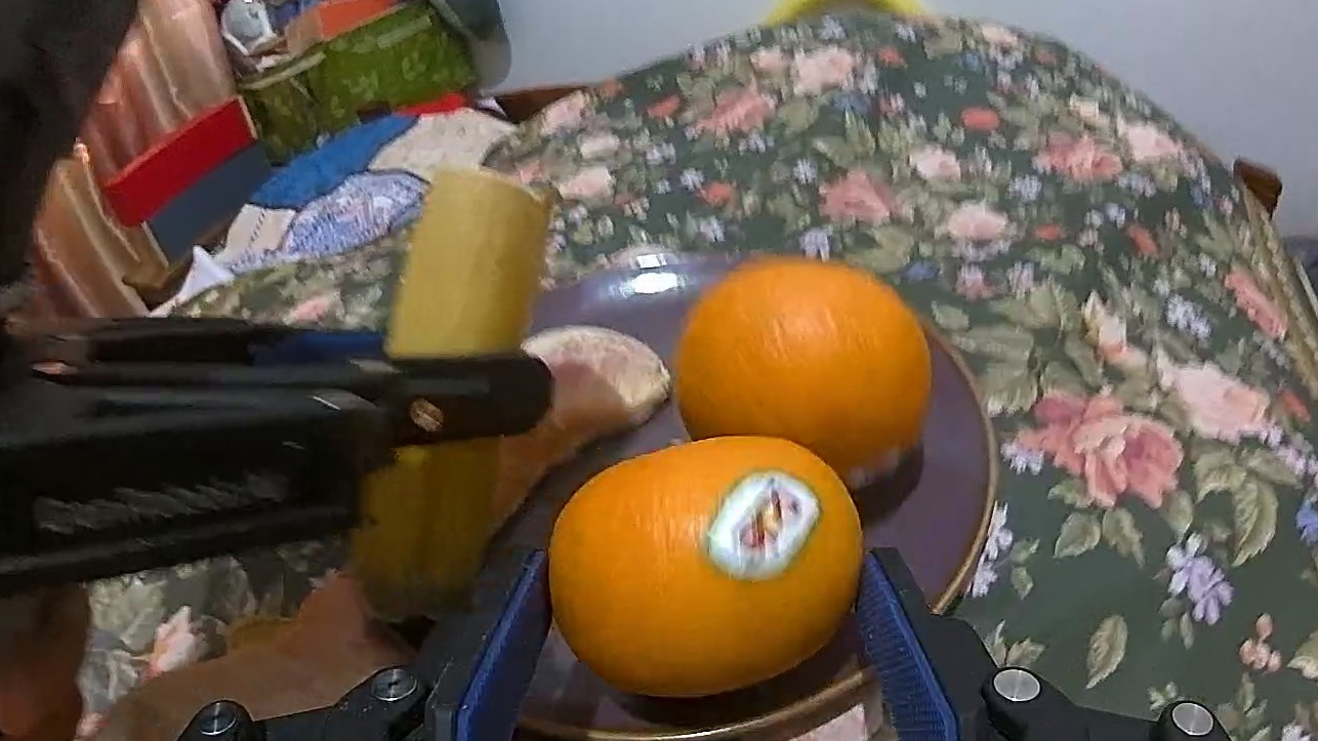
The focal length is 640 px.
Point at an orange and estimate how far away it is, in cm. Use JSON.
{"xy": [703, 567], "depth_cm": 9.9}
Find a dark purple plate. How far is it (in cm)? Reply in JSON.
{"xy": [931, 511], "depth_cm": 15.5}
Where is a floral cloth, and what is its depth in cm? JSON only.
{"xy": [1198, 525], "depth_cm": 14.6}
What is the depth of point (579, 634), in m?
0.105
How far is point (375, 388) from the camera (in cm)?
9.4
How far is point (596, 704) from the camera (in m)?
0.125
